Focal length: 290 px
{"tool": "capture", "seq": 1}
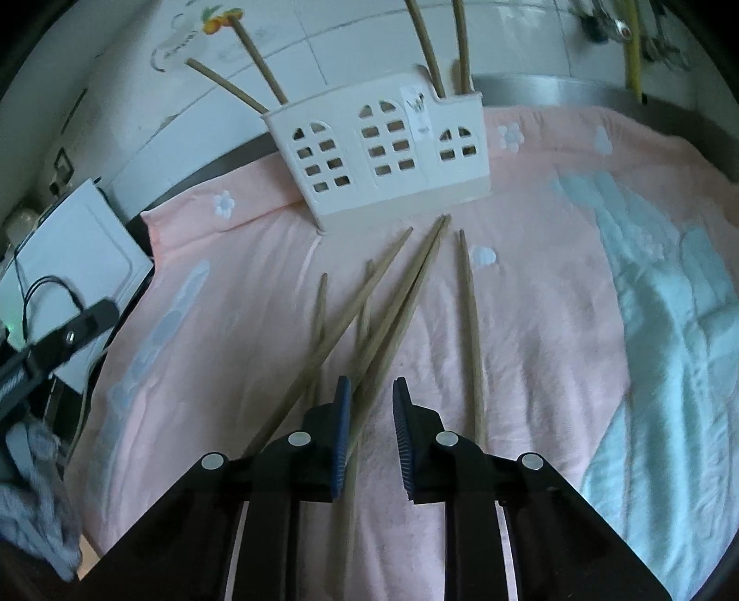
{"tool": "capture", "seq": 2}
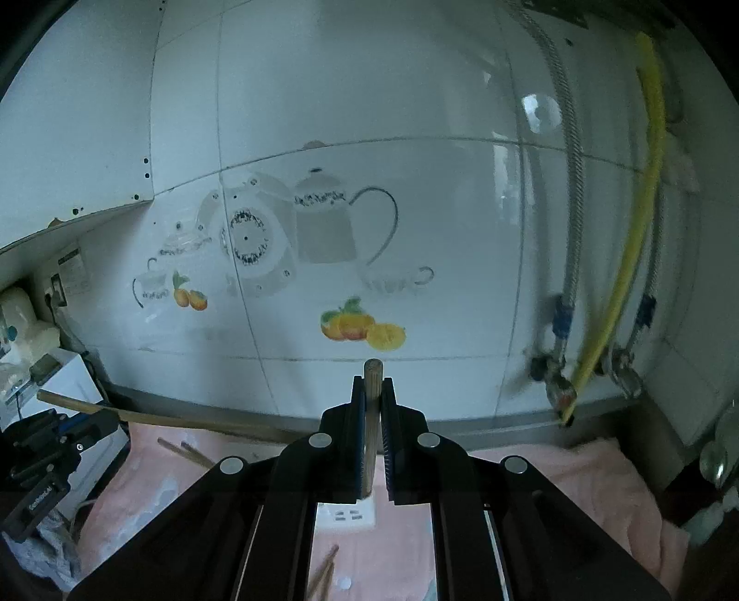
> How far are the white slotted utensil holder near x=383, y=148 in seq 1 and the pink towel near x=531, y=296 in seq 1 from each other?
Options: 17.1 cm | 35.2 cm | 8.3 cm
17.1 cm
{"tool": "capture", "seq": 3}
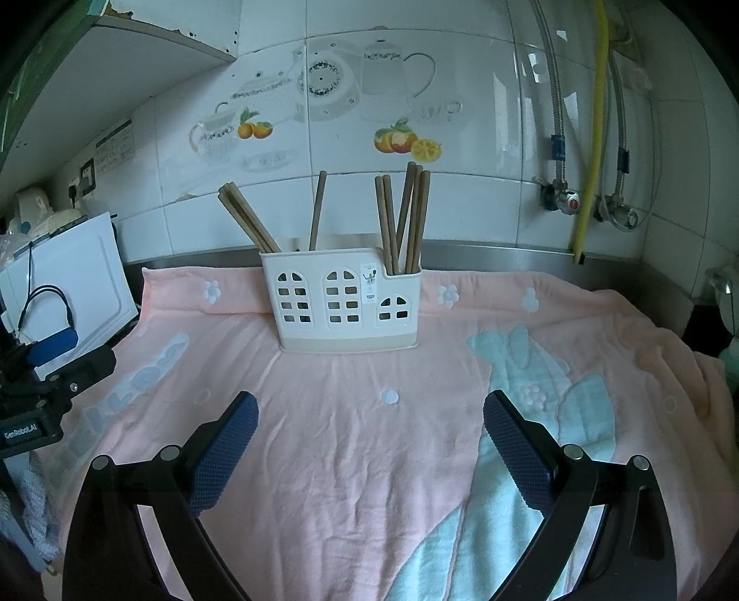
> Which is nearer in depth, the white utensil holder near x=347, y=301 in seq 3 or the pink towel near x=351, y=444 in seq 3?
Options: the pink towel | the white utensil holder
the pink towel
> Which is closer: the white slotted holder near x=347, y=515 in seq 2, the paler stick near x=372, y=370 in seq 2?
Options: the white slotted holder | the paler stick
the paler stick
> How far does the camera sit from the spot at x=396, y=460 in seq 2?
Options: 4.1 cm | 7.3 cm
7.3 cm
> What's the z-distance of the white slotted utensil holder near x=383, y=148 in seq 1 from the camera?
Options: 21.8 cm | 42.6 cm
21.8 cm
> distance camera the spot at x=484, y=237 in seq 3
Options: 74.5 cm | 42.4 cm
42.4 cm
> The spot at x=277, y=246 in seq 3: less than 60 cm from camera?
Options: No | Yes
Yes
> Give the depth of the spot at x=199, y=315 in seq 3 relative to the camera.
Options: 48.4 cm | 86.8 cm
48.4 cm
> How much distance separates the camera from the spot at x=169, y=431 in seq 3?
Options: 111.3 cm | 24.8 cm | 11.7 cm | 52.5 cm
24.8 cm
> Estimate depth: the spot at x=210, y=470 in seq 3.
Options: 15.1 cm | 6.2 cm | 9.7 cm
6.2 cm
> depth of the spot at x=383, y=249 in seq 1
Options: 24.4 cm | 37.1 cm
24.4 cm
